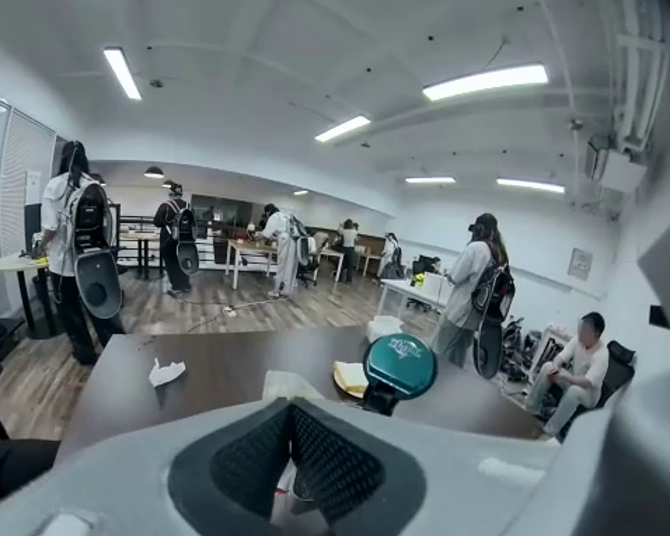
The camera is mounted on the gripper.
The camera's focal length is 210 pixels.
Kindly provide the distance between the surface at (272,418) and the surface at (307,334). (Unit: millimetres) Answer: 744
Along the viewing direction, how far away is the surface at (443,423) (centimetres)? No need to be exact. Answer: 46
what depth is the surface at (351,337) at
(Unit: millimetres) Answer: 863
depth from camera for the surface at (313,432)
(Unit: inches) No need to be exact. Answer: 3
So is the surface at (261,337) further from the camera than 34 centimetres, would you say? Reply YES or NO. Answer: YES
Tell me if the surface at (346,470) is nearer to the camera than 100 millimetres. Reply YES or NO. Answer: YES
